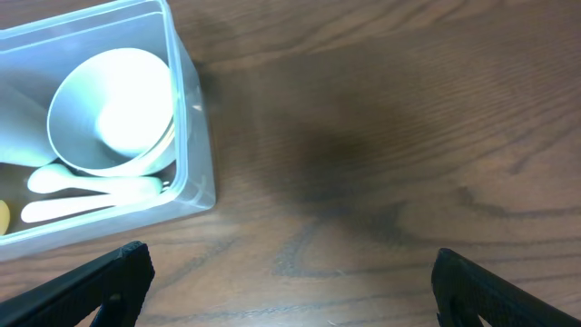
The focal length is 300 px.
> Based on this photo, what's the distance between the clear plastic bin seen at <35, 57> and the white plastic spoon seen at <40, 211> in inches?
5.8 in.
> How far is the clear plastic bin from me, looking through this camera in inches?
10.6 in.
